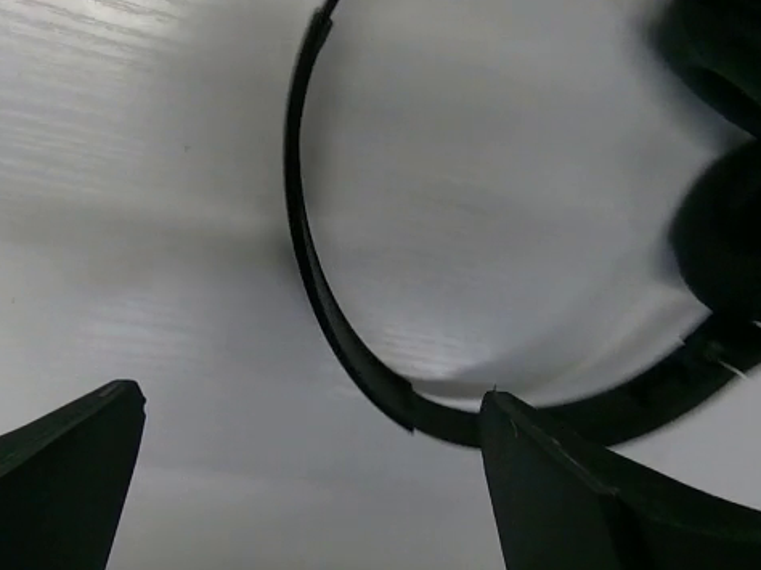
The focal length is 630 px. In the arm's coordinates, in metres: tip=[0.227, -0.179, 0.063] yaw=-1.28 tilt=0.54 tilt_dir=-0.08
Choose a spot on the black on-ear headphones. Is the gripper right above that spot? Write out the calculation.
Black on-ear headphones: pixel (752, 34)
Spot straight below the gripper: (274, 308)
Offset right in the picture ≈ 0.113 m
Offset up in the picture ≈ 0.081 m
Picture right, in the arm's axes = (cos(yaw), sin(yaw)) = (cos(-1.28), sin(-1.28)) = (0.287, -0.958)
Picture up, in the arm's axes = (-sin(yaw), cos(yaw)) = (0.958, 0.287)
Move = offset right · picture right + offset up · picture up = 0.113 · (0.287, -0.958) + 0.081 · (0.958, 0.287) = (0.110, -0.085) m
New position = tip + move = (0.227, -0.179) + (0.110, -0.085) = (0.337, -0.264) m
Length of the move = √(0.110² + (-0.085)²) = 0.139 m
Lined up (within 0.02 m)? 0.139 ≥ 0.02, so no
